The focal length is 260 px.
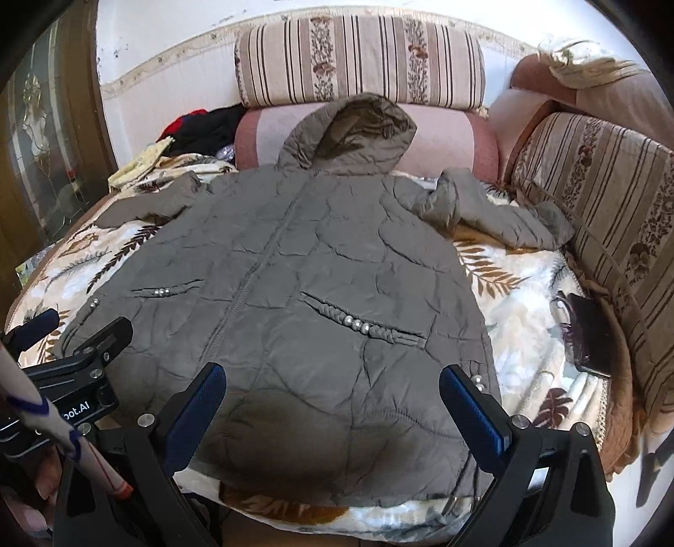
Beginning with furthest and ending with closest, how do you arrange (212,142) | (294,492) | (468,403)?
(212,142)
(294,492)
(468,403)

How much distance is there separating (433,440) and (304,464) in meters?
0.099

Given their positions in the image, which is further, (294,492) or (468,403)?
(294,492)

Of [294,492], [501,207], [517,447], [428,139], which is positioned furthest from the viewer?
[428,139]

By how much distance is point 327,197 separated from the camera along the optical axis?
0.466 m

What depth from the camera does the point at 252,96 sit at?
0.596 metres

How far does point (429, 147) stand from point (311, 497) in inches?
30.05

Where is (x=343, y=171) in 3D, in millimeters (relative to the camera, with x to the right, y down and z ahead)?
(22, -264, 533)

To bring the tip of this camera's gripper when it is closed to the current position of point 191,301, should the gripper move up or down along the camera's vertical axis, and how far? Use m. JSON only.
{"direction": "up", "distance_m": 0.024}

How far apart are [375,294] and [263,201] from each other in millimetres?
306

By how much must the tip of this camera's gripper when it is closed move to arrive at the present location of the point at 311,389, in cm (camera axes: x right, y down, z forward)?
(-1.9, 4.5, 7.3)

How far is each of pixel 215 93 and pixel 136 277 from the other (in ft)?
3.017

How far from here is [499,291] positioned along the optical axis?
318 mm

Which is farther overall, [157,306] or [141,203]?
[141,203]

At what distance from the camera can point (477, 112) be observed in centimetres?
60.6

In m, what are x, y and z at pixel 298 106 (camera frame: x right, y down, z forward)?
(-0.104, -0.546, 0.621)

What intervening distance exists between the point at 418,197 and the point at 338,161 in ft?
0.752

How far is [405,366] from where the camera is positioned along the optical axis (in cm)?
21.3

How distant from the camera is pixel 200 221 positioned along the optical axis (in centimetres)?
40.9

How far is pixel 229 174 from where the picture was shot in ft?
1.835

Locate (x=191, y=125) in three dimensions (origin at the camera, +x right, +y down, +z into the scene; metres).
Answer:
(-0.541, -0.632, 0.731)

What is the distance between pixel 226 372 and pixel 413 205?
14.77 inches

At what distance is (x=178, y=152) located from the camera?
72.1cm

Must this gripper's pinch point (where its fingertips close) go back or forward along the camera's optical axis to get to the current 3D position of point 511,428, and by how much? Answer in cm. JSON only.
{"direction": "back", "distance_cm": 6.9}

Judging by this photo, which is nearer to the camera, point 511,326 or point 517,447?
point 517,447

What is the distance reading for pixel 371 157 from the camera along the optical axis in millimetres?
538

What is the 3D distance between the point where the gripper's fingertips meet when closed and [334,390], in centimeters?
8.7
